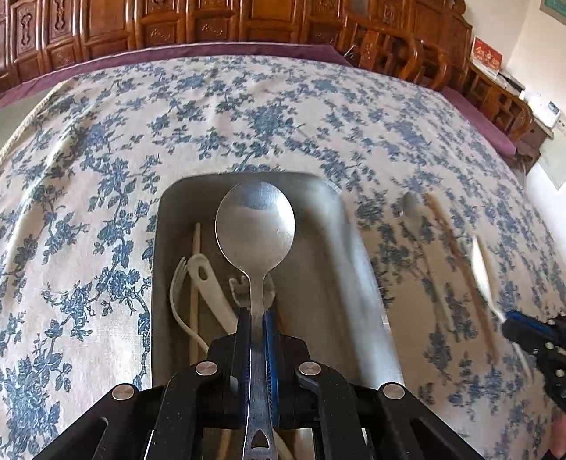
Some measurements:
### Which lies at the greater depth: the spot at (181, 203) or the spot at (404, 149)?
the spot at (404, 149)

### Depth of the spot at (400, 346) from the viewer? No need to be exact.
approximately 7 in

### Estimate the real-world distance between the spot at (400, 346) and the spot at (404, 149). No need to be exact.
approximately 11 in

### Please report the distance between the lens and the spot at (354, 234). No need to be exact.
approximately 7 in

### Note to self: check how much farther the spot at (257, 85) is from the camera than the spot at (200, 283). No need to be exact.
approximately 9 in

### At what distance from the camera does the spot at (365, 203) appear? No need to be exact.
approximately 10 in

